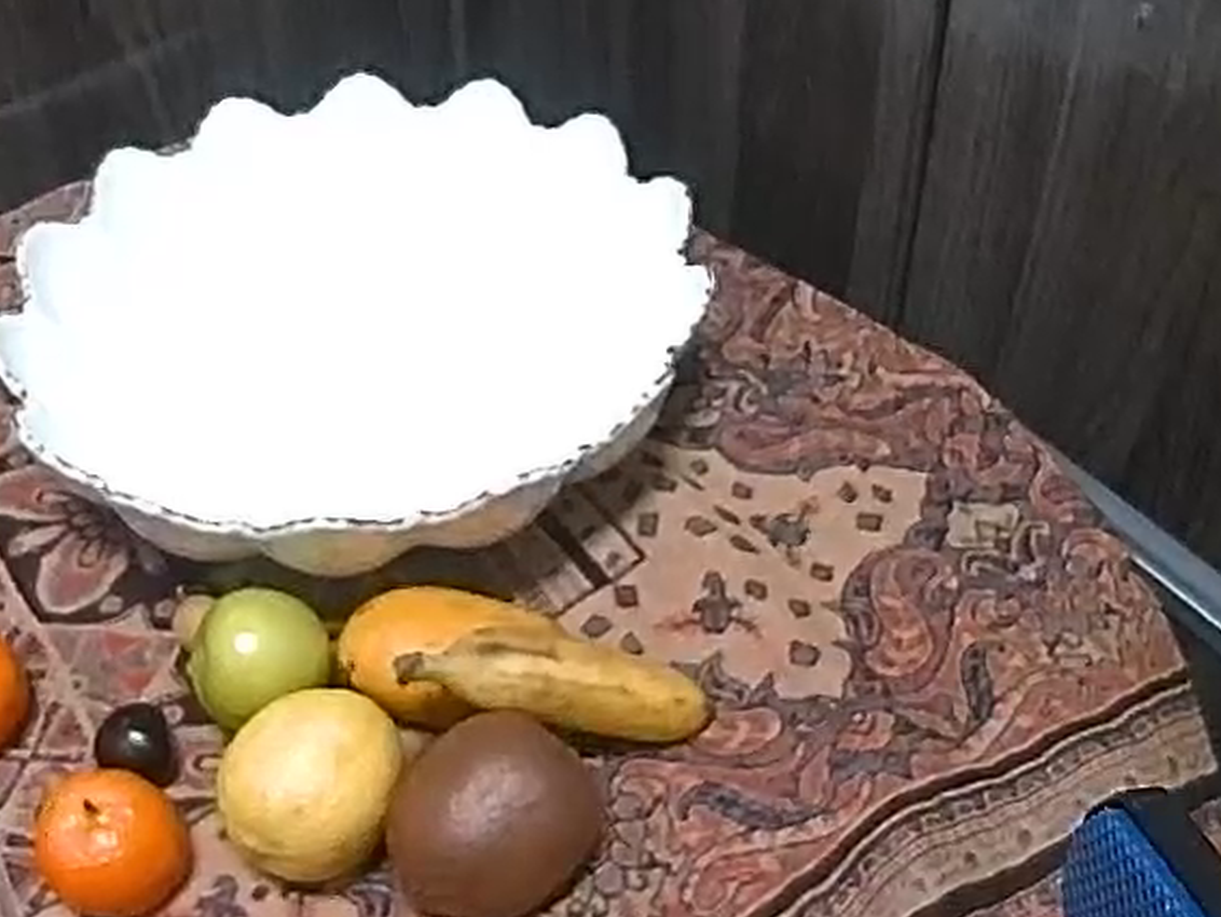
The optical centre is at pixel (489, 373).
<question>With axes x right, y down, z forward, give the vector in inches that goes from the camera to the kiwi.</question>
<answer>(-0.1, 4.4, 14.3)</answer>
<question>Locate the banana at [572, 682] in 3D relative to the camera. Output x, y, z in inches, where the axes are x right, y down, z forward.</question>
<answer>(0.7, 3.3, 15.7)</answer>
